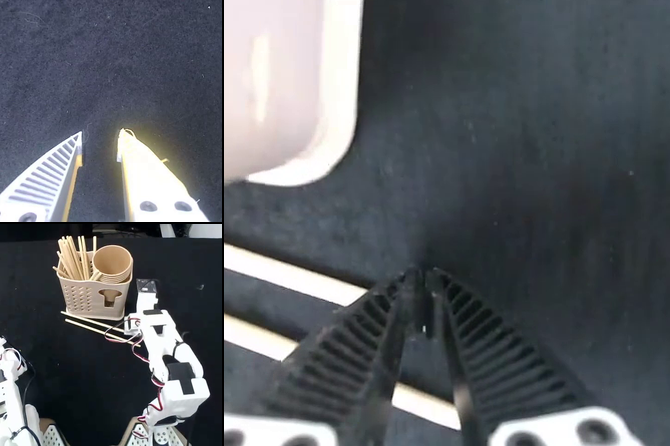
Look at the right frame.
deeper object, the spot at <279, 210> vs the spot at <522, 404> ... The spot at <279, 210>
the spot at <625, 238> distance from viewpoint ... 118 mm
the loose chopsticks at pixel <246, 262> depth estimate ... 131 mm
